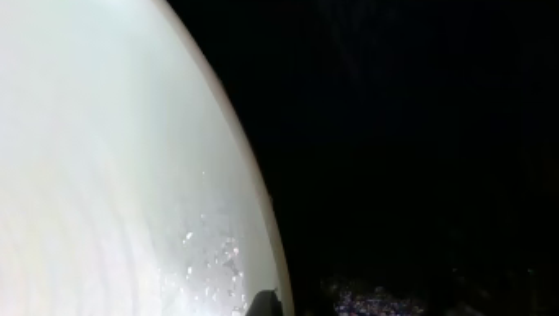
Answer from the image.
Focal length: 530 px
the depth at the spot at pixel (31, 158)? -> 12.1 cm
Between the spot at pixel (31, 158) and the spot at pixel (22, 84), how far is it? -> 1.7 cm
Find the distance between the spot at pixel (157, 252) and the camera. -> 11.7 cm
Distance from the spot at pixel (157, 252) to the spot at pixel (196, 275)? -> 1.0 cm
how far the spot at pixel (121, 310) from the spot at pixel (44, 254) -> 2.3 cm
Is the spot at pixel (121, 310) less than 20 cm from the camera? (yes/no) -> Yes
Tell me the distance from the viewpoint to the spot at pixel (22, 84). -> 11.9 cm
What's the distance to the spot at pixel (380, 290) from the camera position? -> 10.8 cm
